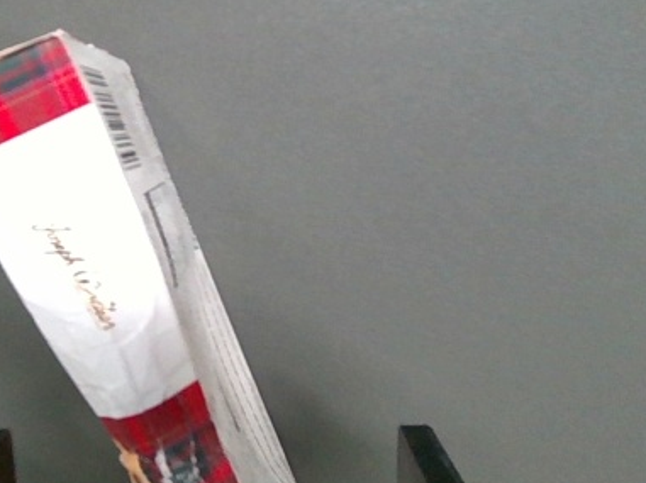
**Question:** Can you see the red cookie box? Return a boolean.
**Answer:** true

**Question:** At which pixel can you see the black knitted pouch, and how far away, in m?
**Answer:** can't see any black knitted pouch

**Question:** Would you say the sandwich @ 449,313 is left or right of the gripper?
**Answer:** no sandwich in this image

